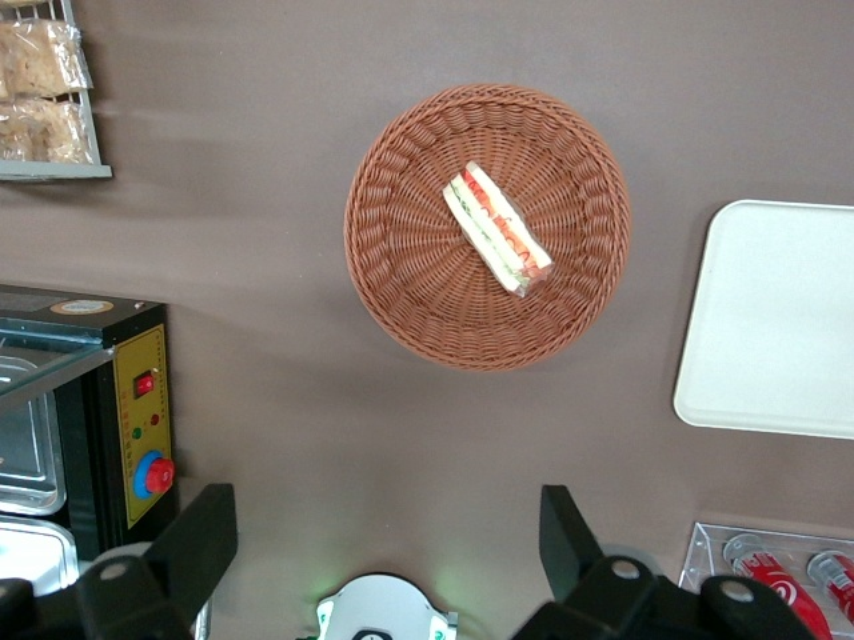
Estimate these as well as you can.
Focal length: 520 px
Compute the position of the sandwich relative to the camera in mm. Axis convention: x right, y down, z forward. Answer: (63, -95, 491)
